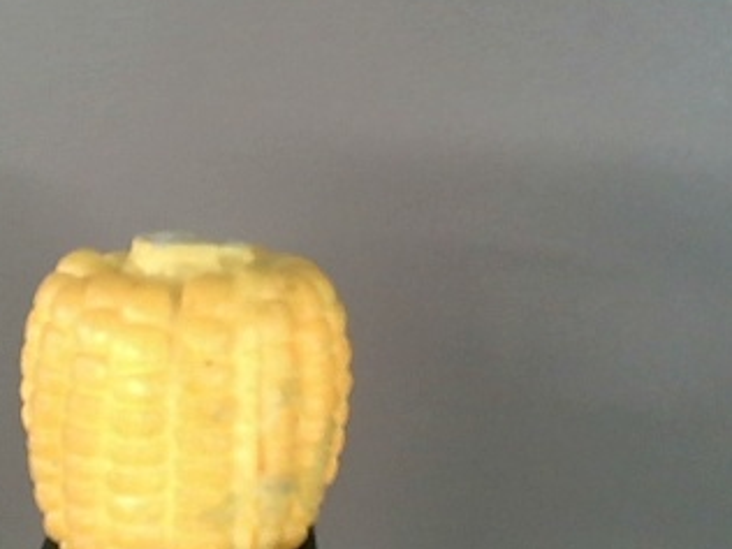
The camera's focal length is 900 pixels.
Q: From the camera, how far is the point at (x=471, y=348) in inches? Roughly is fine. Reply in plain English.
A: Close to 12 inches.
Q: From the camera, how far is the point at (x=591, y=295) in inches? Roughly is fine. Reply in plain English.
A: Close to 12 inches.
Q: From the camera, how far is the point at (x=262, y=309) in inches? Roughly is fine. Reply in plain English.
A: Close to 5 inches.
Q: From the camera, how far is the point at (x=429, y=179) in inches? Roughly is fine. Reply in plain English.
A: Close to 11 inches.
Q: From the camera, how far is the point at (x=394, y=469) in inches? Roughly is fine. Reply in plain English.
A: Close to 12 inches.
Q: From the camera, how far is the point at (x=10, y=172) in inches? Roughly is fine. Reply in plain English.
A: Close to 10 inches.
